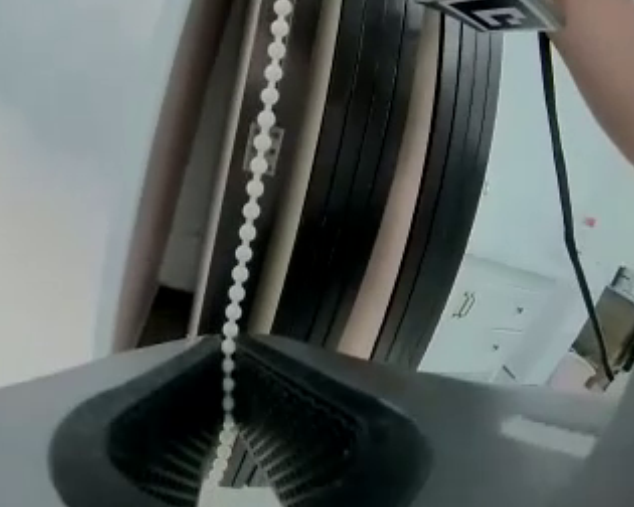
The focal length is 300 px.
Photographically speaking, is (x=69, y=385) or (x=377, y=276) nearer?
(x=69, y=385)

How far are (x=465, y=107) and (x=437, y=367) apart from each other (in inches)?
53.66

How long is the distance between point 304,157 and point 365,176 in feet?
0.32

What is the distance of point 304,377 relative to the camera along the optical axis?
84mm

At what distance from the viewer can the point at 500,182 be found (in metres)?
1.56

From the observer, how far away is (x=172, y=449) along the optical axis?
7.7 centimetres

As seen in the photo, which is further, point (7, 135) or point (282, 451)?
point (7, 135)

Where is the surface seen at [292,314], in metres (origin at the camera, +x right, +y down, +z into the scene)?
(-0.038, 0.105, 0.528)

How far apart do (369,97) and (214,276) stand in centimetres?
32.5

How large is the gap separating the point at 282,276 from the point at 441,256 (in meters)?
0.29

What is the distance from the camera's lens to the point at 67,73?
0.553 feet

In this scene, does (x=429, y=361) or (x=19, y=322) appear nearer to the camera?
(x=19, y=322)

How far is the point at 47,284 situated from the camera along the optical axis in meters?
0.24

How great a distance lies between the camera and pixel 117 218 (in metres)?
0.23

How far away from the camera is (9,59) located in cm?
14.2

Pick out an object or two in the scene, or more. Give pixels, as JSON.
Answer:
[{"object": "bead chain", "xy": [266, 127]}]

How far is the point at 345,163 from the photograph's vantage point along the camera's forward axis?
0.44m

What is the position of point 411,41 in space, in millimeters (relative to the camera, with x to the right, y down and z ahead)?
(158, -298, 391)
